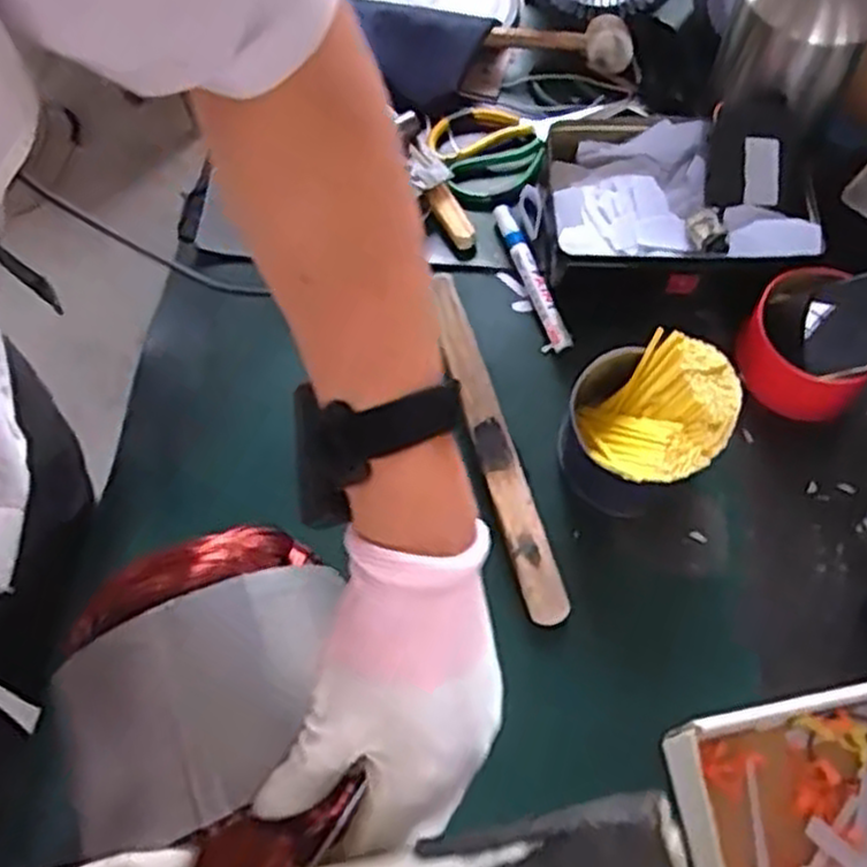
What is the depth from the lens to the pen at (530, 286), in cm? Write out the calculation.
Edges: (498, 206), (564, 351)
Real size across the line of sight: about 13.2 cm
Size in pixels = sqrt((564 - 498)^2 + (351 - 206)^2) = 159 px
Focal length: about 850 px
Distance = focal length * real size / size in pixels = 850 * 13.2 / 159 = 70.6 cm
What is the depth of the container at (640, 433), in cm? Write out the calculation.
Edges: (563, 474), (732, 364)
Real size across the line of sight: about 14.0 cm
Size in pixels = sqrt((732 - 563)^2 + (474 - 364)^2) = 202 px
Distance = focal length * real size / size in pixels = 850 * 14.0 / 202 = 58.9 cm
